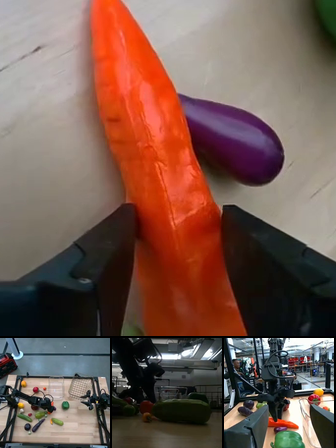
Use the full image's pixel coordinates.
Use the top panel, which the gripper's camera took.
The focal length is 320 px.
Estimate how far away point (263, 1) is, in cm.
14.9
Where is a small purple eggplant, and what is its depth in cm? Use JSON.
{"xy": [235, 138], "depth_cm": 12.9}
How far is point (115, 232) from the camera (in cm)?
8.2
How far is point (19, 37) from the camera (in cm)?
10.6
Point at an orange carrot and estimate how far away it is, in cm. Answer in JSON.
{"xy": [156, 150], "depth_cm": 10.5}
